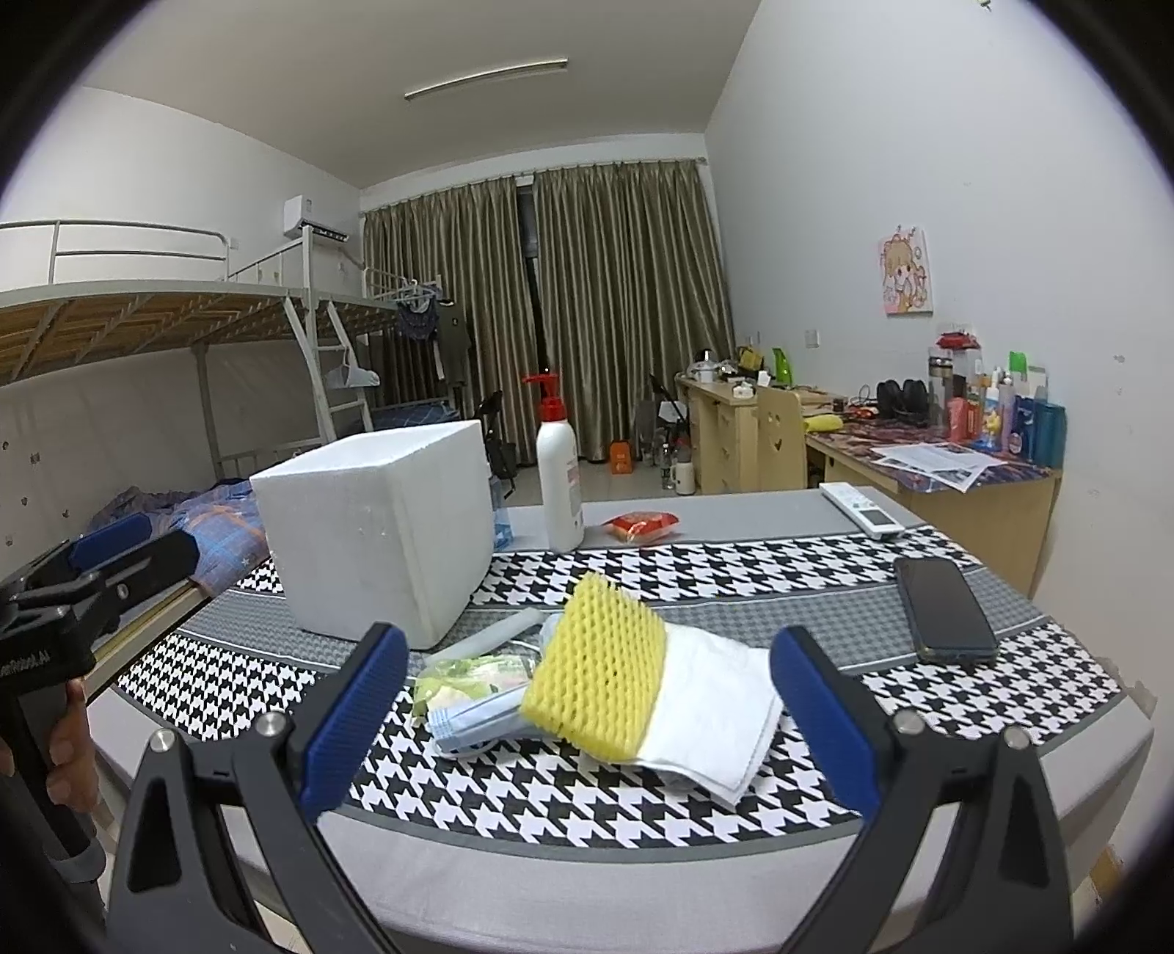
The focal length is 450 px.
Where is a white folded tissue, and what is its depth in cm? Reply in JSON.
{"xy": [723, 716], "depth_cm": 21.8}
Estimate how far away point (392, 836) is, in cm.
17.2
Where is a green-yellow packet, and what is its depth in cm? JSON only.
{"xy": [471, 672], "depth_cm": 27.8}
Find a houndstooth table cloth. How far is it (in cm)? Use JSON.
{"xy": [662, 809], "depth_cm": 19.0}
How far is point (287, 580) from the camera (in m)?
0.346
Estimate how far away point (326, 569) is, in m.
0.330
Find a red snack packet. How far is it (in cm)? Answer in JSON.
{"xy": [641, 525], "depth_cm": 50.6}
